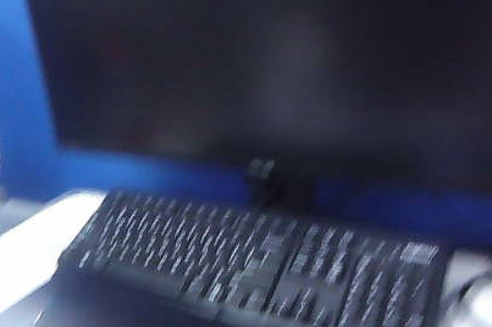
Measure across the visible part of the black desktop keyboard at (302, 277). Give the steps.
Physical size ≈ 43.2 cm
Opposite edges: (83, 227), (437, 308)
Size in the image = √((437 − 83)² + (308 − 227)²) = 363 px
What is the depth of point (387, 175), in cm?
55.4
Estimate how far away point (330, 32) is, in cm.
52.9
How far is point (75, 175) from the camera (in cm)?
96.1
